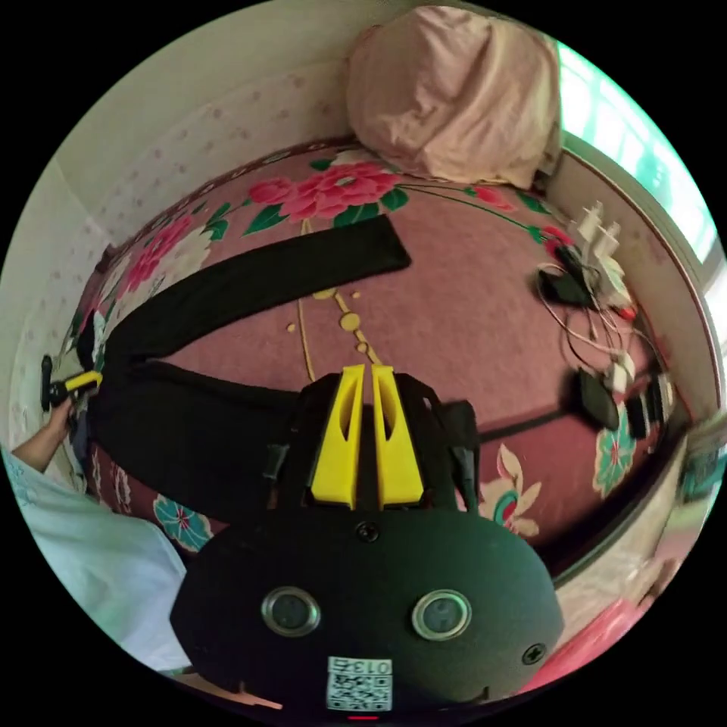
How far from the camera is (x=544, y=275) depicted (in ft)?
0.997

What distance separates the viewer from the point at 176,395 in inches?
12.80

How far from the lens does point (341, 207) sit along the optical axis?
1.624ft

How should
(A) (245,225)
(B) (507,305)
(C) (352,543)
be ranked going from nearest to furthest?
(C) (352,543) < (B) (507,305) < (A) (245,225)

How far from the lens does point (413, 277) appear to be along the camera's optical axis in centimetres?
36.3

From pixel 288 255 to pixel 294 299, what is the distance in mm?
130

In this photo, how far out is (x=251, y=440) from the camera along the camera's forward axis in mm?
286

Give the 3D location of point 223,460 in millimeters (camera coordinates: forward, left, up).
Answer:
(276, 226, -146)

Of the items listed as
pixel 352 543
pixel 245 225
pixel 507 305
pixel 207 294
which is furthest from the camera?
pixel 245 225

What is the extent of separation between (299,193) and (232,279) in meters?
0.435

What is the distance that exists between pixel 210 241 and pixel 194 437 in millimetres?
639

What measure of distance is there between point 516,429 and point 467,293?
239mm

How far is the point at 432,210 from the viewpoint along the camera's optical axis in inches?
17.65

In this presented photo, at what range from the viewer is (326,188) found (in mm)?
557

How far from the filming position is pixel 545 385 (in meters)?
0.270

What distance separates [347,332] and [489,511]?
1.131 feet

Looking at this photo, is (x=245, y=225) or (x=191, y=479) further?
(x=245, y=225)

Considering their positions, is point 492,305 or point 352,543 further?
point 492,305

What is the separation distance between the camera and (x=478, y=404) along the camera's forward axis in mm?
276

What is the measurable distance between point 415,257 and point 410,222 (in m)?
0.137

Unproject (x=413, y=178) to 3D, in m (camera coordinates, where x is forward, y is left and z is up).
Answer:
(0.533, -0.159, 0.634)

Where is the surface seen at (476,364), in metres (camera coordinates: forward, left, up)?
(0.295, -0.166, 0.006)

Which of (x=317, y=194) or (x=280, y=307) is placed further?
(x=317, y=194)
